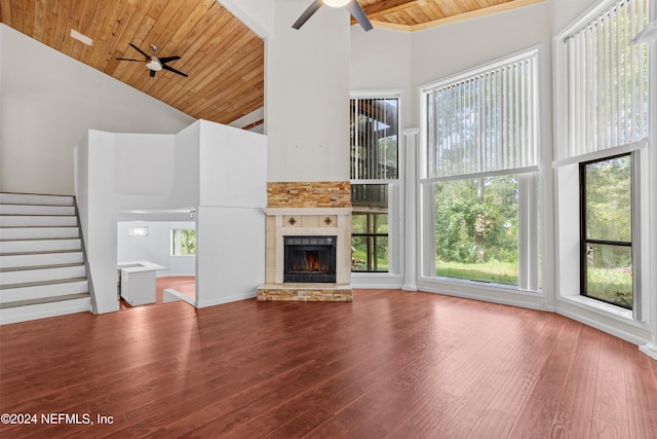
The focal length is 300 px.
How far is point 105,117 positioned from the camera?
23.1ft

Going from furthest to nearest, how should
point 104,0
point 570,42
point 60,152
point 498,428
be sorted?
point 60,152 > point 104,0 > point 570,42 > point 498,428

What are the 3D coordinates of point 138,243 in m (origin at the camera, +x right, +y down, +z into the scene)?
(-5.77, 0.72, 9.23)

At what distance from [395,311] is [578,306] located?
2179 mm

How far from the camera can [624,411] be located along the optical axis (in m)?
1.92

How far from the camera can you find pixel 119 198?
4543 millimetres

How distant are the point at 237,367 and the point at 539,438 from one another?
2046 mm

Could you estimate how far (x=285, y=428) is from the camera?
1728mm

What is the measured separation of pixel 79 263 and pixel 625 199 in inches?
275

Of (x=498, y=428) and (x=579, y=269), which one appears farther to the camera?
(x=579, y=269)

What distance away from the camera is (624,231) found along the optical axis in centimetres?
338

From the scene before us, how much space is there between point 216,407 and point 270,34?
5.20 metres

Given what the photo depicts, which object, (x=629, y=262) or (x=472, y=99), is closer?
(x=629, y=262)

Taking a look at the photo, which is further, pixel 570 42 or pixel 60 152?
pixel 60 152

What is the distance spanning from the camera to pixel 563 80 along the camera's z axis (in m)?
4.02

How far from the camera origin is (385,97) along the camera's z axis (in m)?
5.54

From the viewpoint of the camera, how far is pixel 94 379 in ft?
7.38

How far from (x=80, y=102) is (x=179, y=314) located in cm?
595

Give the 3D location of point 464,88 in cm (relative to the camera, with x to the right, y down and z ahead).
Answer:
(221, -211, 494)

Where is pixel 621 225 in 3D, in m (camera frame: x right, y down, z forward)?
(3.28, 0.07, 3.41)

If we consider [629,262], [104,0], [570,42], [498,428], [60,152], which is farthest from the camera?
[60,152]

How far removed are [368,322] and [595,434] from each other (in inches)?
84.9

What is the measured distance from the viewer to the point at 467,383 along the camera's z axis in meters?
2.21
